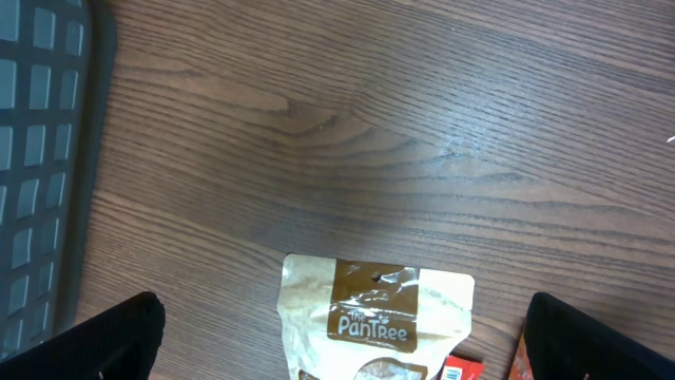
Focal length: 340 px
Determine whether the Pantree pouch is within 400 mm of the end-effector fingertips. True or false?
true
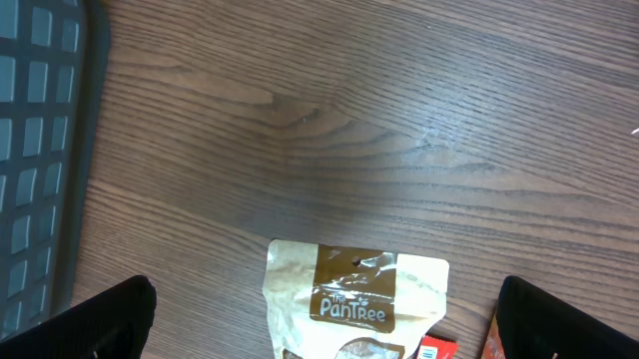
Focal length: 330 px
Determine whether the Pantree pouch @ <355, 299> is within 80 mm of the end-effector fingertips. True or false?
false
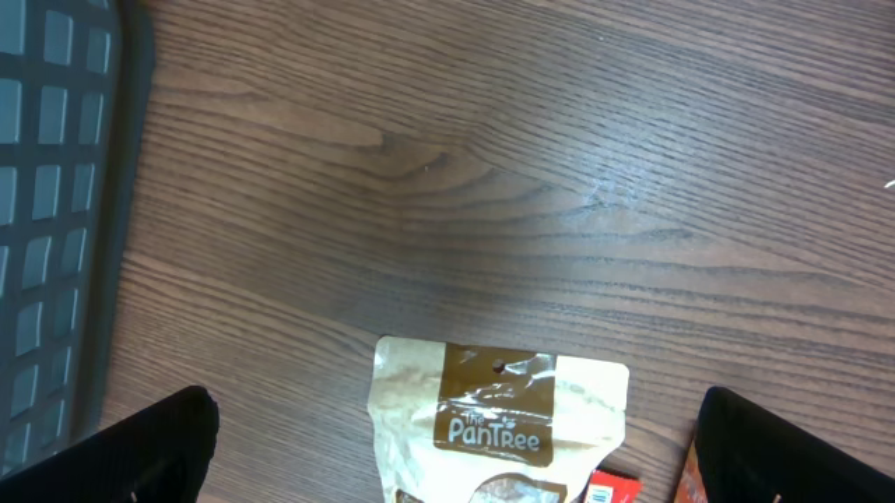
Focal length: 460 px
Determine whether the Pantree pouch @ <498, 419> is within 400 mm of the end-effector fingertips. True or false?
true
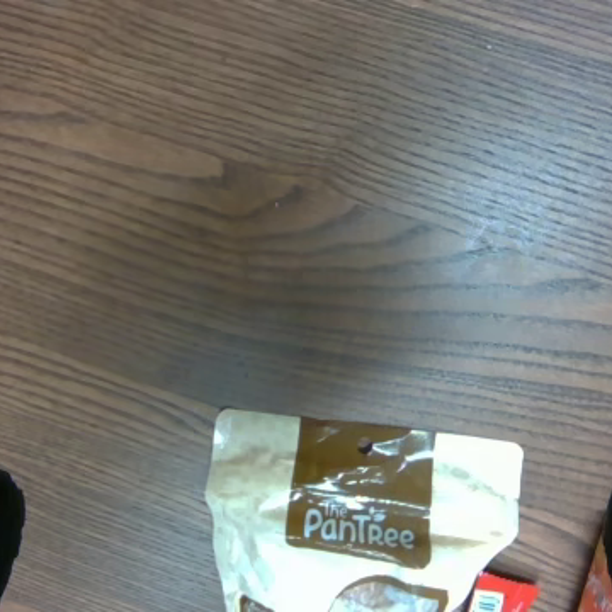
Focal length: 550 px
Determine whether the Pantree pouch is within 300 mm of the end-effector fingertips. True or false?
true
